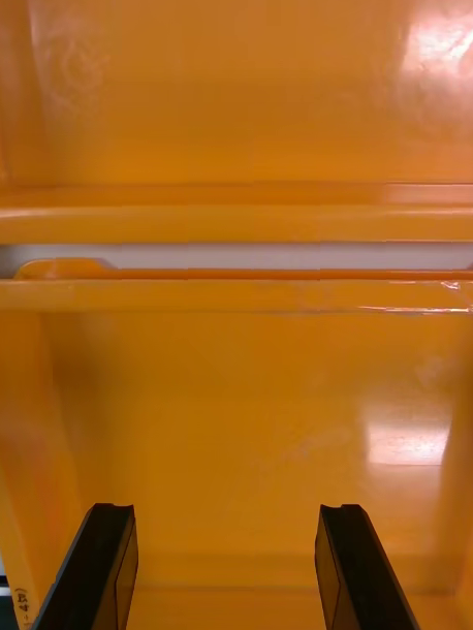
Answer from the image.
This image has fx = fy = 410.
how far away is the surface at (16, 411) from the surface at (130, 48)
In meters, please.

Close to 0.199 meters.

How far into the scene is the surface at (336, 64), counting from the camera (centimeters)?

The camera is 20.0 centimeters from the surface at (336, 64).

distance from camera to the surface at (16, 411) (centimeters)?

Around 22.2 centimeters.

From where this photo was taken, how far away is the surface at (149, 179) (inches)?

The surface at (149, 179) sits about 8.7 inches away.

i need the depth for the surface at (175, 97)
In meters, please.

Depth: 0.206 meters.

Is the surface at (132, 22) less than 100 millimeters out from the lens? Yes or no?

no

